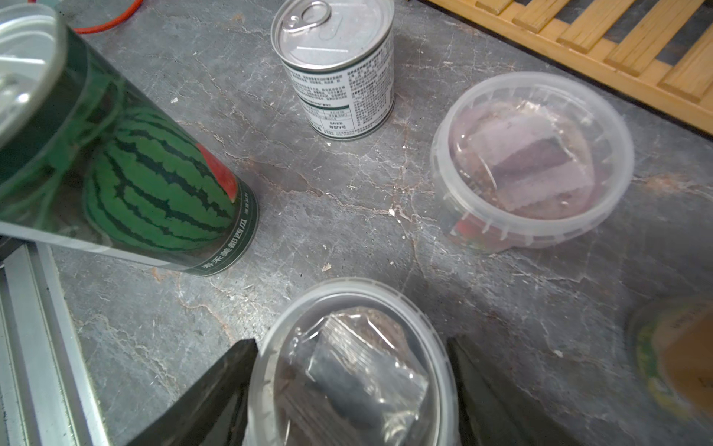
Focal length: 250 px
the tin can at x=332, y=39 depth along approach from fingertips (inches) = 5
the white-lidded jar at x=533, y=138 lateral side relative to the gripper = right
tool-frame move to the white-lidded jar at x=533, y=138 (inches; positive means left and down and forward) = (-3, -3, 2)
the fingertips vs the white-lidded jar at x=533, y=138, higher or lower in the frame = lower
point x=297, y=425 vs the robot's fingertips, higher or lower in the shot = lower
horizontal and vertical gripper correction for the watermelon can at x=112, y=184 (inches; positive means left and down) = (4, -2)
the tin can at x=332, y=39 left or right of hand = left
